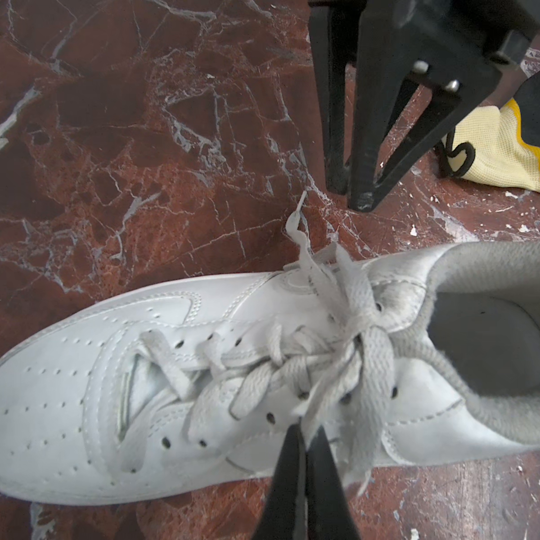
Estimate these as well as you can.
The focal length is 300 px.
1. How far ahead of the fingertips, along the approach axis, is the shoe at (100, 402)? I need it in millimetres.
19 mm.
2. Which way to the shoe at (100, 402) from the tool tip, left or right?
Left.
